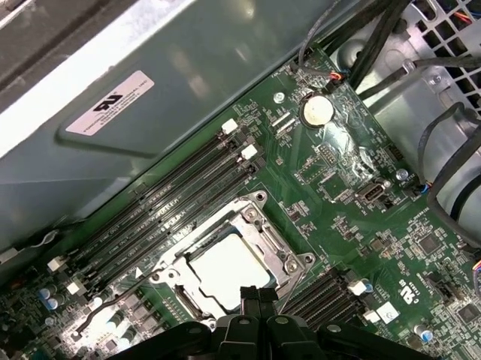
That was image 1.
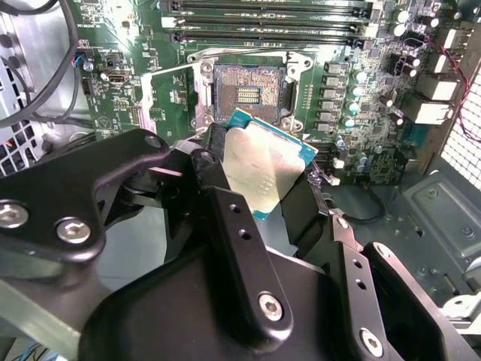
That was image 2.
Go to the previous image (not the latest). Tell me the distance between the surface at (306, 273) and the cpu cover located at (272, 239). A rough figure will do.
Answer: About 36 millimeters.
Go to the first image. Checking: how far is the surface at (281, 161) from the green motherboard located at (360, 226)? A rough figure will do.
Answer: About 73 millimeters.
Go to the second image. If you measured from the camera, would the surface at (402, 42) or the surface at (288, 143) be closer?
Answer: Closer: the surface at (288, 143)
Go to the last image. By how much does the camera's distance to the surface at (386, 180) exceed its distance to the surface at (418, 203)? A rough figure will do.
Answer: Something like 67 millimeters.
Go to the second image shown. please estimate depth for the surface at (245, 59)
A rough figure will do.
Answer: Roughly 241 millimeters from the viewpoint.
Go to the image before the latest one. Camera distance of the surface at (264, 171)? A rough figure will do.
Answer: Roughly 207 millimeters from the viewpoint.
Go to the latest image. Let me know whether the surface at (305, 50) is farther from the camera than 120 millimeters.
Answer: yes
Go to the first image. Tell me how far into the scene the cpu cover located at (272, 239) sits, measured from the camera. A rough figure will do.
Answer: 203 millimeters.
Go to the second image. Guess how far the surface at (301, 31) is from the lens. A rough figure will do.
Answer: Estimated at 230 millimeters.
